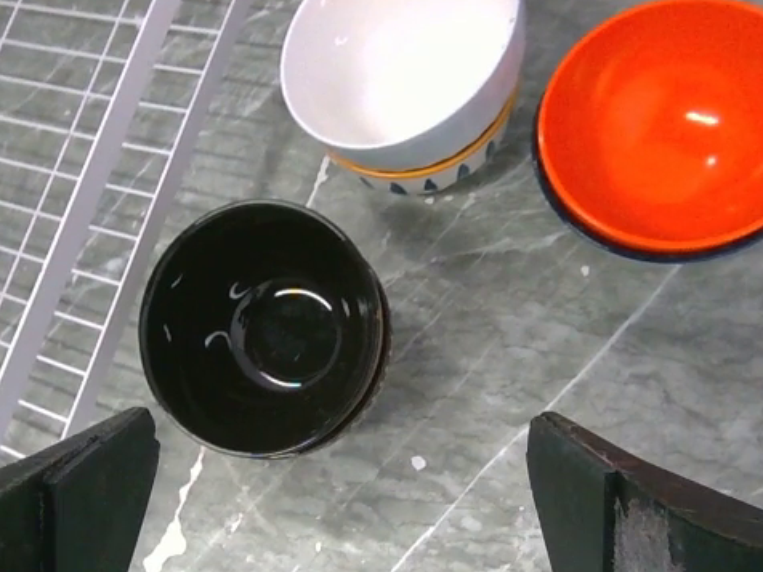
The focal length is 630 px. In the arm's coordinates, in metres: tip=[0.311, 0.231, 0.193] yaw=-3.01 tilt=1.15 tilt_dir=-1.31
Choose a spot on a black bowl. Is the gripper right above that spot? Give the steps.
Black bowl: at (265, 327)
Spot straight below the gripper: (457, 463)
Error right in the image ≈ -0.093 m
Error up in the image ≈ 0.068 m
Image right, in the arm's axes = (cos(yaw), sin(yaw)) = (cos(-3.01), sin(-3.01)) = (-0.991, -0.131)
Image up, in the arm's axes = (-sin(yaw), cos(yaw)) = (0.131, -0.991)
Move = error right · image right + error up · image up = -0.093 · (-0.991, -0.131) + 0.068 · (0.131, -0.991) = (0.101, -0.055) m
Goal = tip + move = (0.311, 0.231) + (0.101, -0.055) = (0.412, 0.176) m
Distance to move = √(0.101² + (-0.055)²) = 0.115 m
Lined up (within 0.02 m)? 0.115 ≥ 0.02, so no
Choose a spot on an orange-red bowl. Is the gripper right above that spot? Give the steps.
Orange-red bowl: at (686, 119)
Spot straight below the gripper: (457, 463)
Error right in the image ≈ 0.116 m
Error up in the image ≈ 0.150 m
Image right, in the arm's axes = (cos(yaw), sin(yaw)) = (cos(-3.01), sin(-3.01)) = (-0.991, -0.131)
Image up, in the arm's axes = (-sin(yaw), cos(yaw)) = (0.131, -0.991)
Move = error right · image right + error up · image up = 0.116 · (-0.991, -0.131) + 0.150 · (0.131, -0.991) = (-0.095, -0.164) m
Goal = tip + move = (0.311, 0.231) + (-0.095, -0.164) = (0.216, 0.067) m
Distance to move = √((-0.095)² + (-0.164)²) = 0.190 m
Lined up (within 0.02 m)? 0.190 ≥ 0.02, so no
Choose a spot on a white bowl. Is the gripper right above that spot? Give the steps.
White bowl: at (401, 47)
Spot straight below the gripper: (457, 463)
Error right in the image ≈ -0.012 m
Error up in the image ≈ 0.194 m
Image right, in the arm's axes = (cos(yaw), sin(yaw)) = (cos(-3.01), sin(-3.01)) = (-0.991, -0.131)
Image up, in the arm's axes = (-sin(yaw), cos(yaw)) = (0.131, -0.991)
Move = error right · image right + error up · image up = -0.012 · (-0.991, -0.131) + 0.194 · (0.131, -0.991) = (0.037, -0.191) m
Goal = tip + move = (0.311, 0.231) + (0.037, -0.191) = (0.348, 0.040) m
Distance to move = √(0.037² + (-0.191)²) = 0.195 m
Lined up (within 0.02 m)? 0.195 ≥ 0.02, so no
